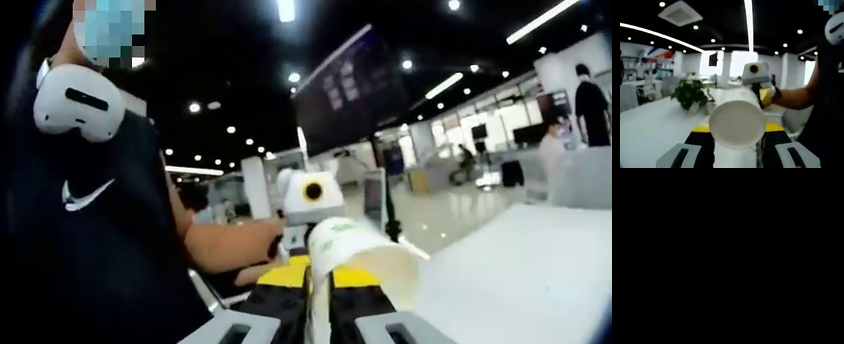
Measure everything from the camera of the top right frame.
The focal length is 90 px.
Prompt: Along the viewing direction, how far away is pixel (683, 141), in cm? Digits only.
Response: 39.6

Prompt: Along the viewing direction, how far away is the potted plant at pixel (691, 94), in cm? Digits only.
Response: 67.9

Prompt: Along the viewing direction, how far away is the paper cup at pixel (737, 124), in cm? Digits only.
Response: 8.1

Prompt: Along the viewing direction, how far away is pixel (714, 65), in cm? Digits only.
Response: 212.3

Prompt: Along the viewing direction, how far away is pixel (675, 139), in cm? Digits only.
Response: 39.1

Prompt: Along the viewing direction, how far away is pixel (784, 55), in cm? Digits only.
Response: 460.0

